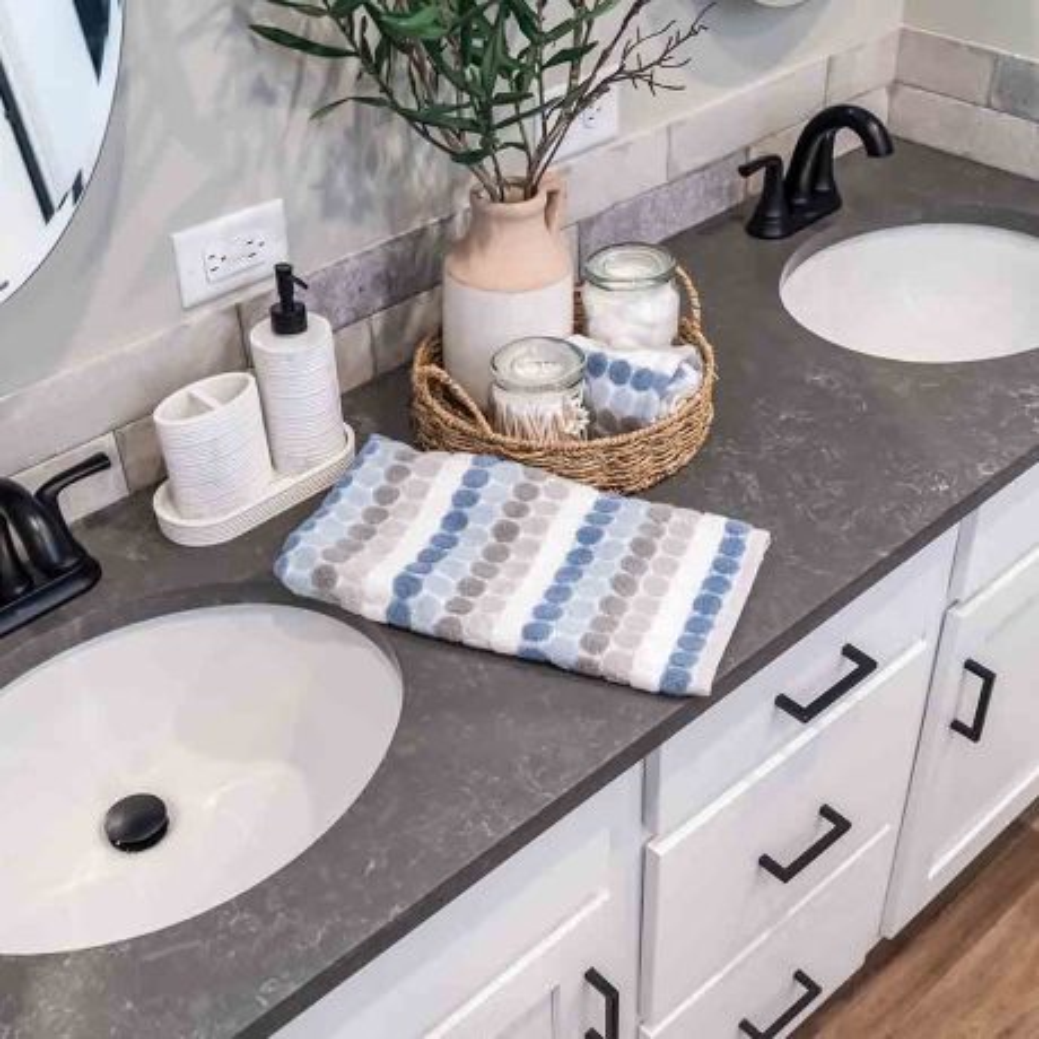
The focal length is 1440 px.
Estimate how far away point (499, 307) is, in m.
1.31
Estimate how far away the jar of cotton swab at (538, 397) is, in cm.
127.7
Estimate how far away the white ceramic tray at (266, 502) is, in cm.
128.8
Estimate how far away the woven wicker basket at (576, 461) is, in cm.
128.8
